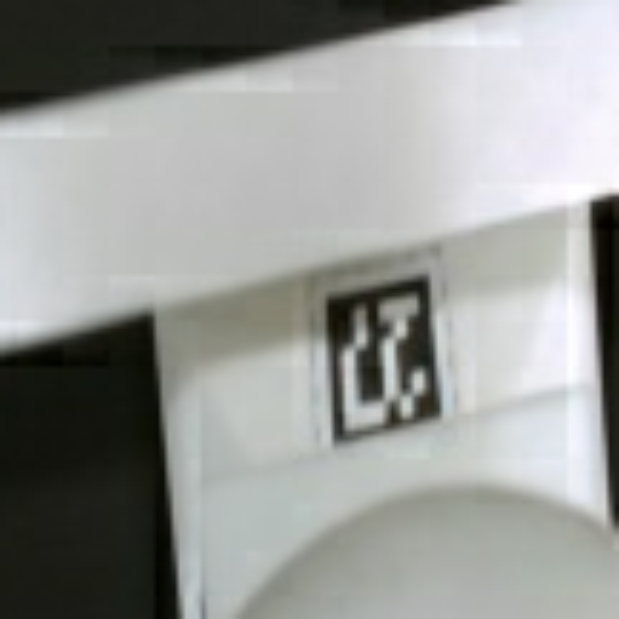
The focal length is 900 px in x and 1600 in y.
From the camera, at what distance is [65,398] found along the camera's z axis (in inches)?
7.28

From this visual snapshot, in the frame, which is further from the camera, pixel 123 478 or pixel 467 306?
pixel 123 478

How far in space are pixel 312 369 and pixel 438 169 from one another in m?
0.03

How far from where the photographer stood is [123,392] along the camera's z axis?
18.4cm

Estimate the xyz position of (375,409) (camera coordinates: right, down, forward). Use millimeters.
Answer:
(12, 10, 163)

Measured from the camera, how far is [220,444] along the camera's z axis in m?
0.17

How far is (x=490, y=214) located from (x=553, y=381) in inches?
1.05

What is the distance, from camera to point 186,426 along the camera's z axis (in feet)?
0.55

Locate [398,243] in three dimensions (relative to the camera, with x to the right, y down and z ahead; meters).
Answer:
(0.015, -0.006, 0.149)

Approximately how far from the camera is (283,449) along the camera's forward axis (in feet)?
0.54

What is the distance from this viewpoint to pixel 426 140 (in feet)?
0.48

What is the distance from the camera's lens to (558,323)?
163 mm

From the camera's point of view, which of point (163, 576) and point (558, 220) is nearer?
point (558, 220)

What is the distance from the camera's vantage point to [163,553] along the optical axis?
0.18m

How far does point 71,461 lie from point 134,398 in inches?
0.57

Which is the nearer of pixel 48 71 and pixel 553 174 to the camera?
pixel 553 174

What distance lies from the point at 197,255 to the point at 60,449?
5.2 centimetres

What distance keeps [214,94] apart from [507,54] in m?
0.05

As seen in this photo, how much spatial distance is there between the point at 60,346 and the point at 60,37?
0.110 feet

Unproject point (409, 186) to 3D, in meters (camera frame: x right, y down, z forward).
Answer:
(0.016, -0.011, 0.148)

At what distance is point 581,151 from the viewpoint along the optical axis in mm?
147
